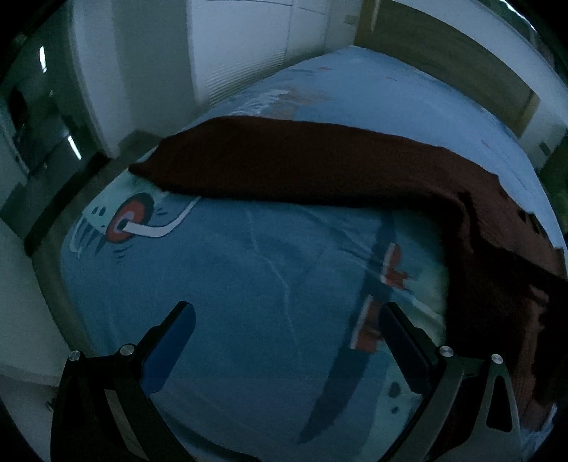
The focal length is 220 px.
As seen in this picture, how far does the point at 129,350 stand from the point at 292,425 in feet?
0.436

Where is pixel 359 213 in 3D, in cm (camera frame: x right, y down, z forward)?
(8.0, -2.9, 22.5)

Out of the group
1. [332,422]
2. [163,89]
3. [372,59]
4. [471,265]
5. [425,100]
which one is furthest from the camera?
[372,59]

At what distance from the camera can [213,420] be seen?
12.1 cm

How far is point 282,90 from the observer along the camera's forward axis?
403mm

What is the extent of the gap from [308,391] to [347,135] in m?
0.322

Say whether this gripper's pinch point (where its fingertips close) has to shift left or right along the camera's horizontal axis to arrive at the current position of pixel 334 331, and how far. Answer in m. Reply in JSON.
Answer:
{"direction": "right", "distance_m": 0.040}

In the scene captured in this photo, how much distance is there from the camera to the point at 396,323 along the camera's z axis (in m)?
0.089

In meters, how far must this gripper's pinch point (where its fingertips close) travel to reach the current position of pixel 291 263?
0.064

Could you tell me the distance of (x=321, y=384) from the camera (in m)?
0.143

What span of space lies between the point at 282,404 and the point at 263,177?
0.220 metres

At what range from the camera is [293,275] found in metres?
0.187

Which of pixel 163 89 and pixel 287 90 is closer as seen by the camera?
pixel 287 90

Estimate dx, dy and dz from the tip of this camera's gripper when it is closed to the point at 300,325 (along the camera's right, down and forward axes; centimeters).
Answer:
(1.2, 3.2, 3.6)

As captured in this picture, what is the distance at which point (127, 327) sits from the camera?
150 mm

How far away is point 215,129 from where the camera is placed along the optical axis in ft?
0.955

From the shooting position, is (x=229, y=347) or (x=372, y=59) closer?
(x=229, y=347)

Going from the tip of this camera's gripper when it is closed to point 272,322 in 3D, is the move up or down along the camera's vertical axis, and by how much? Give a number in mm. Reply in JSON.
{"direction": "down", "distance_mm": 29}

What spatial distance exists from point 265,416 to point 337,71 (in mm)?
822

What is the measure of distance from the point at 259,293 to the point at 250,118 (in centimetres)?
27.3

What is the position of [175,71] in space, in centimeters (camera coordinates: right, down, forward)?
(-42.7, -65.6, 59.2)

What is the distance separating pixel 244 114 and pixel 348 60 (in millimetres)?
748

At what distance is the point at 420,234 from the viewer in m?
0.217

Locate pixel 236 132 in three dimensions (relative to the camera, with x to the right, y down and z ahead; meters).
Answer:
(-0.070, -0.156, 0.286)

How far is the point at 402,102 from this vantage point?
48.1cm

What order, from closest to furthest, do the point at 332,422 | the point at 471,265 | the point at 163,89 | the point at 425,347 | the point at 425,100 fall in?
the point at 425,347 → the point at 332,422 → the point at 471,265 → the point at 425,100 → the point at 163,89

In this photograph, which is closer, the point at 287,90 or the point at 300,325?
the point at 300,325
